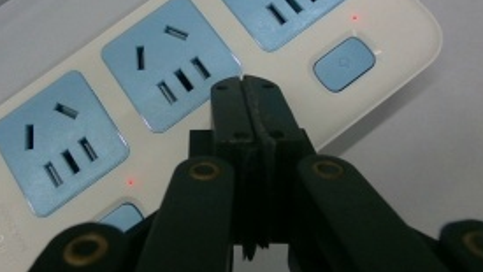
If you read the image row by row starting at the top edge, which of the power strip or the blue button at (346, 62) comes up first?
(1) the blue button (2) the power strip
(2)

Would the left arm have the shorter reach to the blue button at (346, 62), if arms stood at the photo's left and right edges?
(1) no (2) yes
(1)

